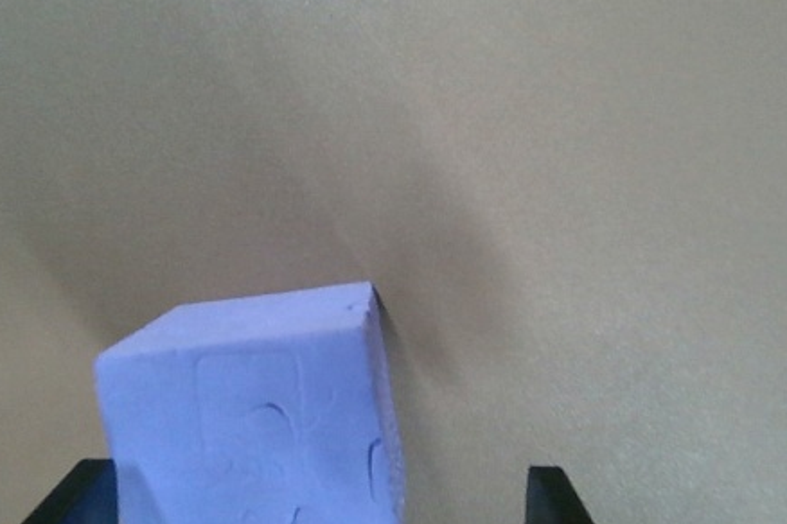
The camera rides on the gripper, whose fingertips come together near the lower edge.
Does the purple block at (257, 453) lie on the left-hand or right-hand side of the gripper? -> left
